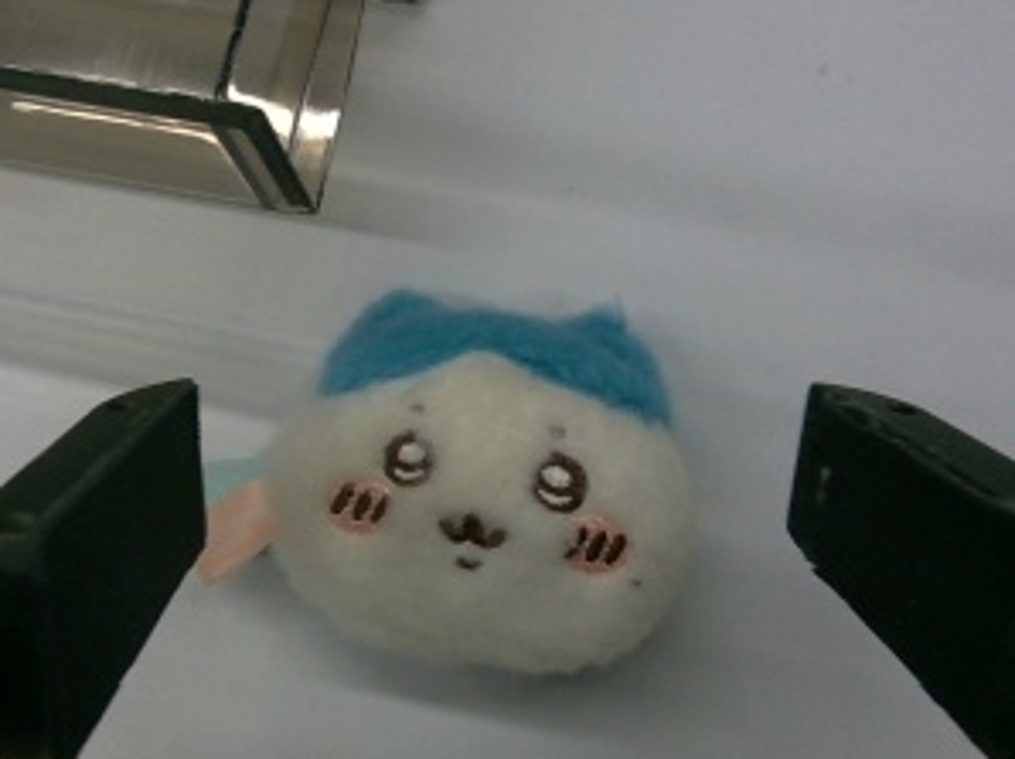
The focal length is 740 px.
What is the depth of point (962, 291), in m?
0.137
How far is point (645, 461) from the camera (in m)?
0.101
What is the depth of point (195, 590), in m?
0.130
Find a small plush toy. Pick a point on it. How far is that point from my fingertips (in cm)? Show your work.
Where the fingertips would meet: at (489, 413), depth: about 11.2 cm
Small plush toy: at (475, 495), depth: about 9.7 cm
Forward = object depth - fingertip depth = 9.7 - 11.2 = -1.5 cm
Right of the fingertips: about -0.3 cm
Down from the fingertips: about 1.0 cm
Total distance = sqrt(forward^2 + right^2 + down^2) = sqrt((-1.5)^2 + (-0.3)^2 + 1.0^2) = 1.8 cm
